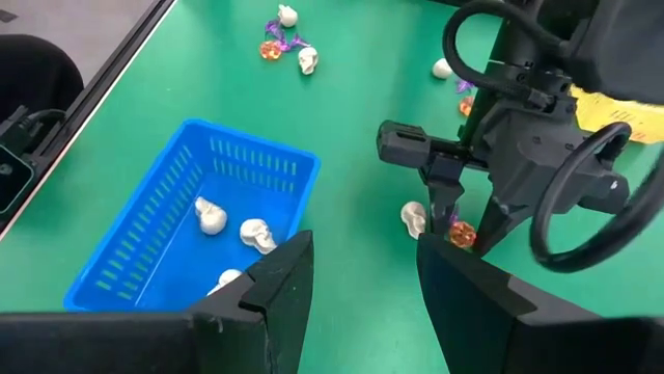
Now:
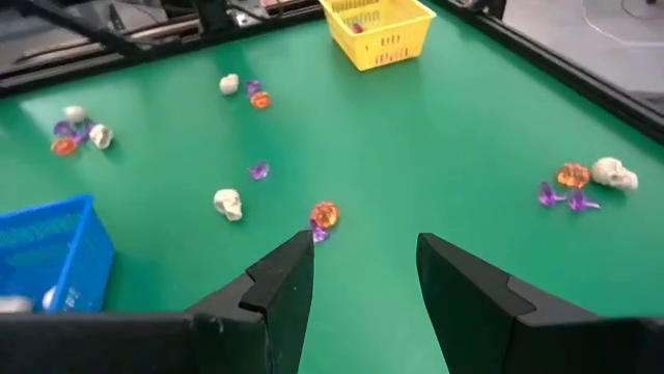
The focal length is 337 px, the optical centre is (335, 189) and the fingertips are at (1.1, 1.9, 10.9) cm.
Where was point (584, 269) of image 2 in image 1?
out of view
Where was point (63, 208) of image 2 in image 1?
[294, 155]
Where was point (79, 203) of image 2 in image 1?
[309, 159]
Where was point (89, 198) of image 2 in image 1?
[315, 158]
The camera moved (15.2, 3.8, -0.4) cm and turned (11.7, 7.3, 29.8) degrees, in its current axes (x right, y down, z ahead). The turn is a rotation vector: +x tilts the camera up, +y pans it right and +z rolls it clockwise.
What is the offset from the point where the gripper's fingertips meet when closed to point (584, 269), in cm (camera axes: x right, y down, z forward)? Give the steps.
In image 1: out of view, so can't triangulate
Estimated depth ≈ 24.3 cm
Right of the camera ≈ 18.2 cm
Down from the camera ≈ 5.9 cm
From the fingertips = (right, down, depth) - fingertips = (18.2, 5.9, 24.3) - (1.1, 1.9, 10.9) = (17.1, 4.0, 13.4) cm
Between the fingers? no
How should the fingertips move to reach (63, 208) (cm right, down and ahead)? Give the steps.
In image 1: (294, 155)
Lens distortion: small
With the camera's turn undone = (294, 155) rotated by (-11.7, -7.3, -29.8) degrees = (257, 258)
Disparity in x = 257 - 63 = 194 px
Pixels from centre = 257 - 335 = -78 px
Depth = (focal length × move right - pixels from centre × move ahead) / disparity = (337 × 15.2 - (-78) × (-0.4)) / 194 = (5122.4 - 31.2) / 194 = 5091.2 / 194 = 26.2 cm
Right of the camera ≈ -21.5 cm
Down from the camera ≈ 1.5 cm
From the fingertips = (right, down, depth) - fingertips = (-21.5, 1.5, 26.2) - (1.1, 1.9, 10.9) = (-22.6, -0.4, 15.3) cm
Between the fingers? no
